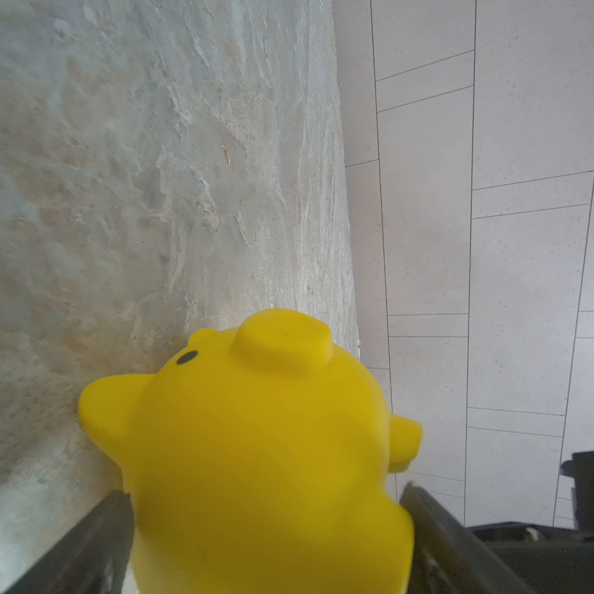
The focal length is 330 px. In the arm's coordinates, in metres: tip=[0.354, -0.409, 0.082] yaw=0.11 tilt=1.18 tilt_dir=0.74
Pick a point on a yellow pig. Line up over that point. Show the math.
Yellow pig: pixel (255, 442)
Spot straight below the gripper: (108, 465)
Gap right in the picture ≈ -0.013 m (as if seen from straight overhead; perspective puts the point's pixel right of the landing spot)
Gap up in the picture ≈ 0.019 m
Picture right, in the arm's axes = (cos(yaw), sin(yaw)) = (cos(0.11), sin(0.11)) = (0.994, 0.110)
Picture up, in the arm's axes = (-sin(yaw), cos(yaw)) = (-0.110, 0.994)
Move = gap right × picture right + gap up × picture up = -0.013 × (0.994, 0.110) + 0.019 × (-0.110, 0.994) = (-0.015, 0.017) m
Target = tip + move = (0.354, -0.409) + (-0.015, 0.017) = (0.339, -0.392) m
Length of the move = √((-0.015)² + 0.017²) = 0.023 m
Lined up to begin with (within 0.02 m)? 0.023 ≥ 0.02, so no
